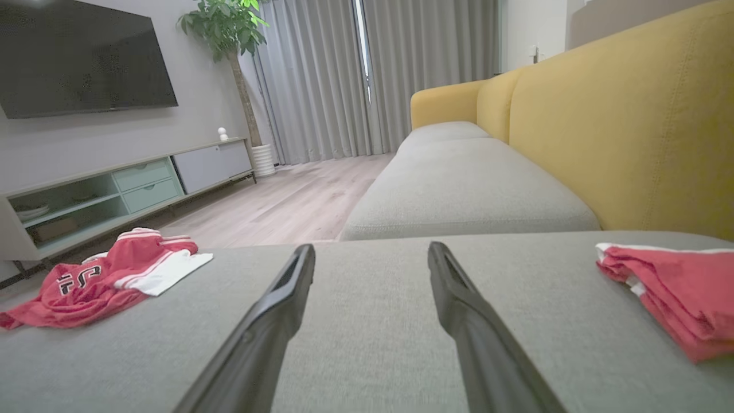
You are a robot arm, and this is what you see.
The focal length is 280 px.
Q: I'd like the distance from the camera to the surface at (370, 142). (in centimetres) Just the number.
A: 372.7
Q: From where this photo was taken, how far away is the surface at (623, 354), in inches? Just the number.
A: 8.2
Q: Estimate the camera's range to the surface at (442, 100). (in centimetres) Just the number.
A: 254.8
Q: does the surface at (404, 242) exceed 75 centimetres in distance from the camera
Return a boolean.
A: false
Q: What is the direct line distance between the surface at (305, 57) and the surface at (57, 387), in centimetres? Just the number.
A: 399.4
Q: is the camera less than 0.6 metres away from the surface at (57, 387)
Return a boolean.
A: true
